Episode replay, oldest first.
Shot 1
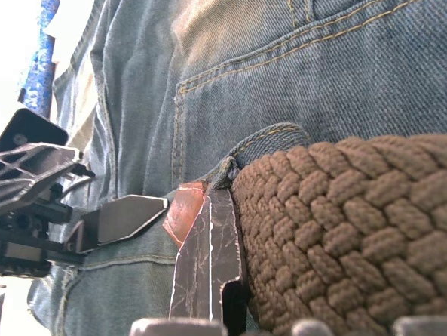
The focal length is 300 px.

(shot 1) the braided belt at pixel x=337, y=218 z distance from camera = 2.4in
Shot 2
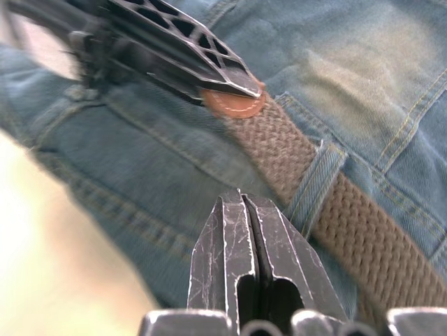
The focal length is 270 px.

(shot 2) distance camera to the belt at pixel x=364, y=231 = 4.8in
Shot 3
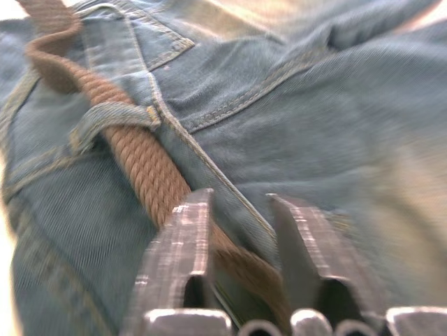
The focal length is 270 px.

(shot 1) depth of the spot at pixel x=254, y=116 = 5.3in
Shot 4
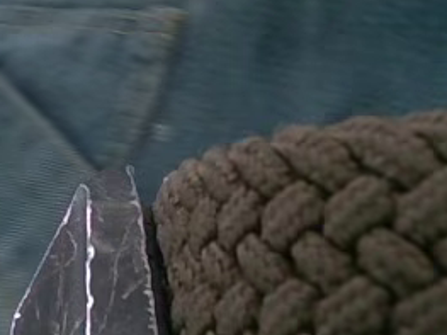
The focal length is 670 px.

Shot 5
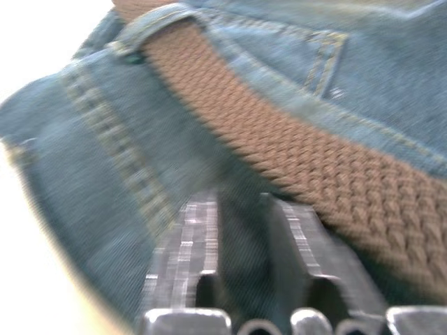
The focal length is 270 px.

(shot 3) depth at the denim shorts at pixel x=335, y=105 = 7.0in
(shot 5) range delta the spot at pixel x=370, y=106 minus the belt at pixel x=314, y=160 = 1.0in
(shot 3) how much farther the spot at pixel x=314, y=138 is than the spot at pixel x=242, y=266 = 2.4in
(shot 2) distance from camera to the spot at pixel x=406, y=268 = 4.7in
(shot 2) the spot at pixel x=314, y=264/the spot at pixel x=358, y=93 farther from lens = The spot at pixel x=358, y=93
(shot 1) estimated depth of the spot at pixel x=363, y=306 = 2.1in
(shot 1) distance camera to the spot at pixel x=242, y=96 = 5.5in
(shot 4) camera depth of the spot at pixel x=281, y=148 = 2.9in
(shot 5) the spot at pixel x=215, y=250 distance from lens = 2.5in
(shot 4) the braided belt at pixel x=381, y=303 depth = 2.5in
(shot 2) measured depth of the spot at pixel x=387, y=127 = 7.9in
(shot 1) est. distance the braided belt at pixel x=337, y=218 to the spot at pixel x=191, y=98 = 5.1in
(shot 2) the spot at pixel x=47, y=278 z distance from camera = 6.2in
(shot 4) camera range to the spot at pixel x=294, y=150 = 2.8in
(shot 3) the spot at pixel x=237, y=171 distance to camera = 6.4in
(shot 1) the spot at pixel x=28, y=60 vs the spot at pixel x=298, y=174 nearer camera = The spot at pixel x=298, y=174
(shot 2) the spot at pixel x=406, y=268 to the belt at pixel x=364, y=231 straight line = 1.0in
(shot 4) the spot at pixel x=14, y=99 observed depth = 8.3in
